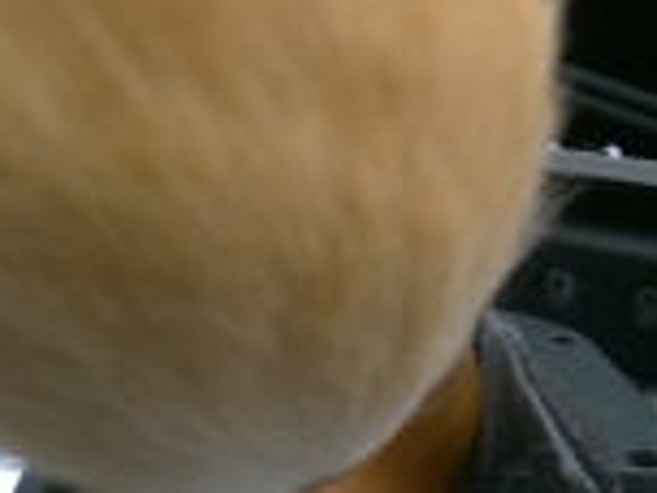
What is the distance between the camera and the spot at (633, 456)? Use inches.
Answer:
Looks like 3.0 inches.
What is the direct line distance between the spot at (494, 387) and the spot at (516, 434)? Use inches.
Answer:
approx 0.4 inches
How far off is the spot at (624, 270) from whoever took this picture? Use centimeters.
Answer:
Roughly 20.2 centimeters.
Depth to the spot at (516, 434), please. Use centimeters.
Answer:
Maybe 9.0 centimeters.
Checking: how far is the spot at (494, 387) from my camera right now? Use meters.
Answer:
About 0.100 meters.
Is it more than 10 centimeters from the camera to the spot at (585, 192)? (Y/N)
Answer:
Y
